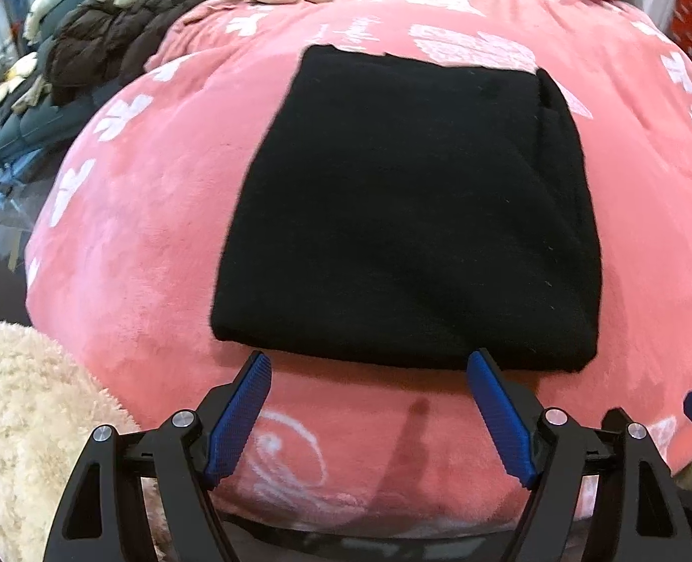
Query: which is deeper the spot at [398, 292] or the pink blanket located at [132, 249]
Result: The pink blanket located at [132, 249].
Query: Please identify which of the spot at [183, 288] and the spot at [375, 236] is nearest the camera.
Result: The spot at [375, 236].
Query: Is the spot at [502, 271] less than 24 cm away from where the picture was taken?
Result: Yes.
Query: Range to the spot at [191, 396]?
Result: 14.8 cm.
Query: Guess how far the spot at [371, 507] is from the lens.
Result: 12.3 cm.
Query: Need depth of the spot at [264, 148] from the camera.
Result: 16.2 cm.
